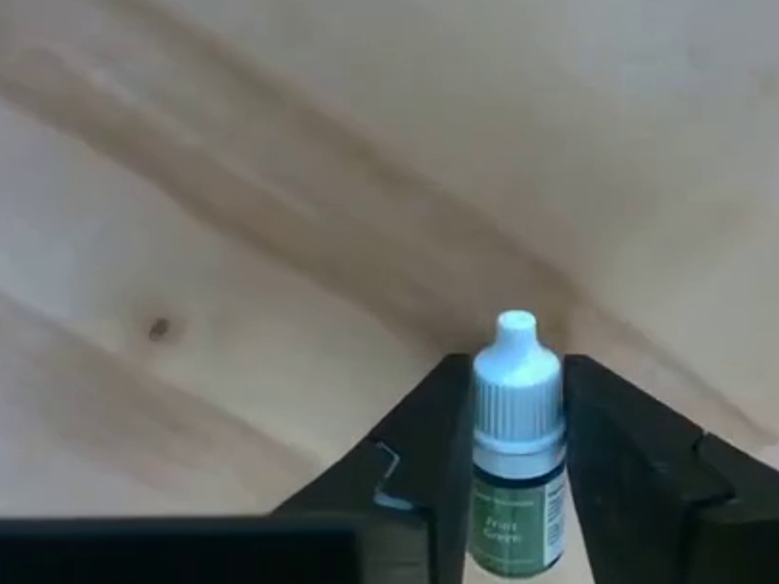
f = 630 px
Operator: Estimate the gripper-frame move that brings the fingertips to the white cap at [513, 372]. In millimetres, please. Reply in plain English.
Robot: 4 mm left, 8 mm up and 9 mm back in the gripper frame.
Operator: How far from the tips of my gripper is the small green bottle at [513, 496] (millimetres)? Answer in a sentence.
Robot: That's about 18 mm.
